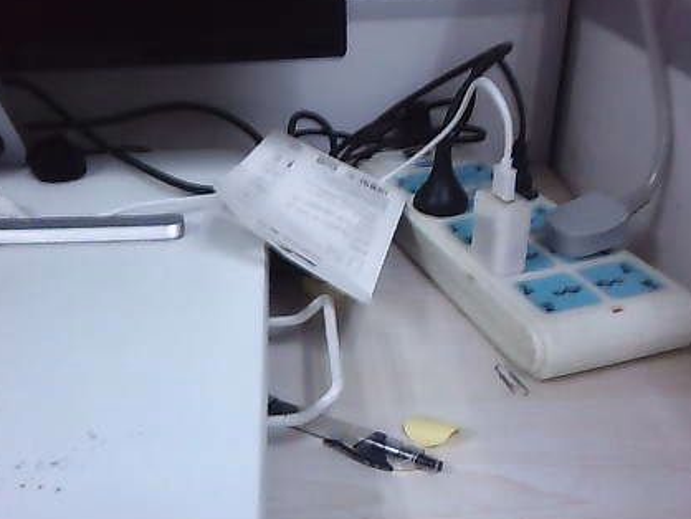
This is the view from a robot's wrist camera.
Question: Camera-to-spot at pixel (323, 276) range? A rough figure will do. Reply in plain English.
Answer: Roughly 38 centimetres.

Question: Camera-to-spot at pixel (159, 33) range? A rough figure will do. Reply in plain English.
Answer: Roughly 42 centimetres.

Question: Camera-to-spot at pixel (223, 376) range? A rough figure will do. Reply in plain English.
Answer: Roughly 30 centimetres.

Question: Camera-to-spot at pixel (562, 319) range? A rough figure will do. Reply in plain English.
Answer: Roughly 39 centimetres.

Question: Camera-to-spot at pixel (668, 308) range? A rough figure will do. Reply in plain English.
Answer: Roughly 40 centimetres.

